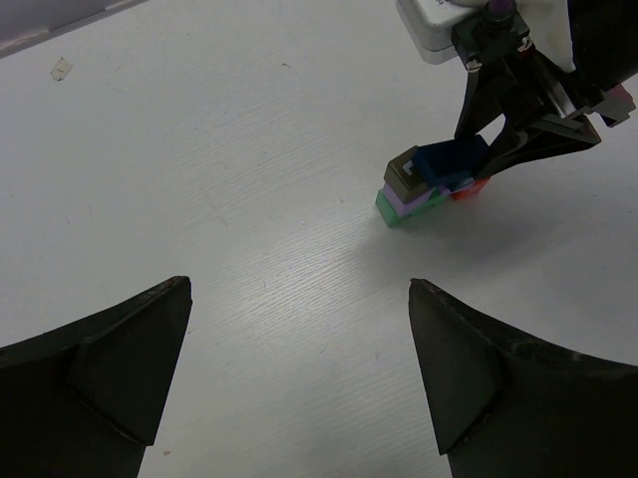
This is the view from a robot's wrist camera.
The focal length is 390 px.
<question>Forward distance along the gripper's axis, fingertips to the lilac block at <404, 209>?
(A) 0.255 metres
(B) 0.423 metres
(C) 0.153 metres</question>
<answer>C</answer>
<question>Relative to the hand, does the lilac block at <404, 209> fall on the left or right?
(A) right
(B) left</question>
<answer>A</answer>
